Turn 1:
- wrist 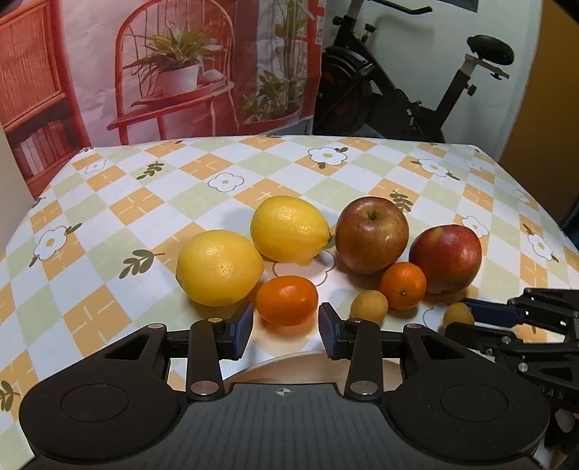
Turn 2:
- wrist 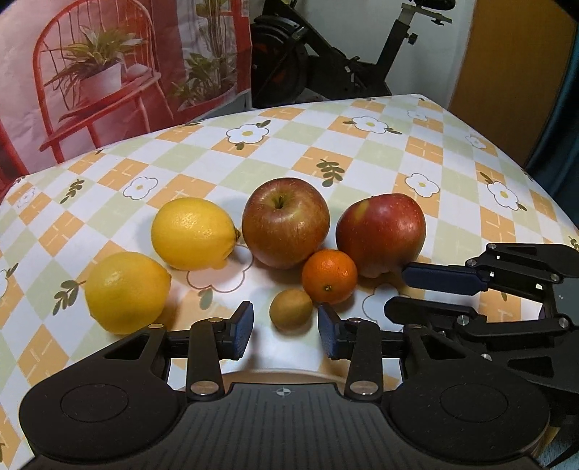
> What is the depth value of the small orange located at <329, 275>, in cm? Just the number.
16.9
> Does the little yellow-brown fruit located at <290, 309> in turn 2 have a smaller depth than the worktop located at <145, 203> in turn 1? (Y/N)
Y
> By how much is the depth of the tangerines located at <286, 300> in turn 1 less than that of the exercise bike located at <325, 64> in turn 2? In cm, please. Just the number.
84.0
